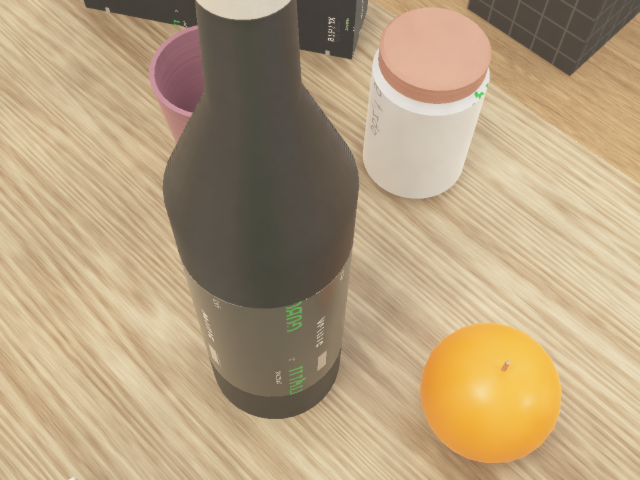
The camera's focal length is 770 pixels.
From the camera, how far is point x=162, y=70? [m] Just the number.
0.454

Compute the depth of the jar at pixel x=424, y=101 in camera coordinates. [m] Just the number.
0.432

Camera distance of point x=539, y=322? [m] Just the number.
0.475

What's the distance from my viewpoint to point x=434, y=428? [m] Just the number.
0.408

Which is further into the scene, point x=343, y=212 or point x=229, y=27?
point x=343, y=212

